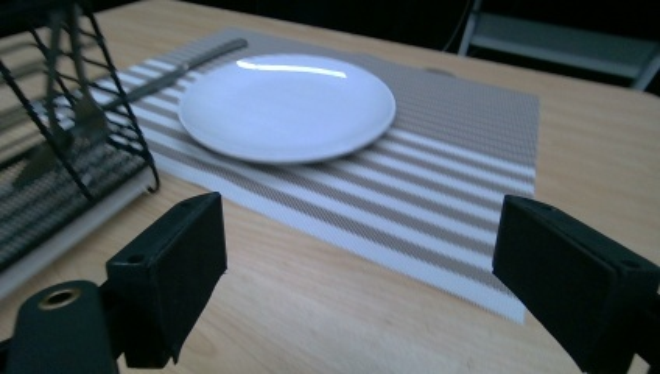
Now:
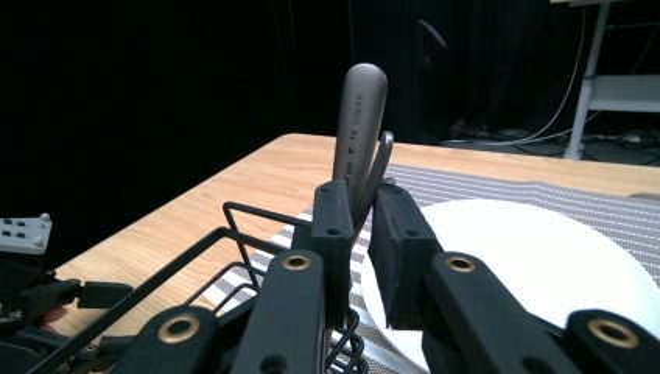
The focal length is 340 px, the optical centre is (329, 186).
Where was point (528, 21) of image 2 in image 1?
out of view
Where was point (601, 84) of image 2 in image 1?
[483, 22]
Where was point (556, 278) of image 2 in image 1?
[339, 107]
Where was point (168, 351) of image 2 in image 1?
on the gripper
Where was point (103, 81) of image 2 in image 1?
out of view
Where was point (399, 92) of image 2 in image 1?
out of view
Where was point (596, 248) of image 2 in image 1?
[374, 89]
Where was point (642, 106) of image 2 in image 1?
[509, 47]
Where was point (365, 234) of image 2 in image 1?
[203, 76]
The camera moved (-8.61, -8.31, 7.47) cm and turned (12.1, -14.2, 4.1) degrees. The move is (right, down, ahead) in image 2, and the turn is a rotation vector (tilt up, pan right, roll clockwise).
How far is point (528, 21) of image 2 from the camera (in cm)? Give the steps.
In image 1: out of view, so can't triangulate
Depth: about 162.7 cm
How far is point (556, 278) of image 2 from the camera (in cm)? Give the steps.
In image 1: (339, 107)
Lens distortion: small
Corrected for the turn = (339, 107) rotated by (-12.1, 14.2, -4.1) degrees = (421, 175)
Disparity in x = 421 - 556 = -135 px
Pixels from centre = 421 - 329 = 92 px
Depth = (focal length * move right - pixels from centre * move ahead) / disparity = (340 * (-8.61) - 92 * 7.47) / (-135) = (-2927.4 - 687.24) / (-135) = -3614.64 / (-135) = 26.8 cm
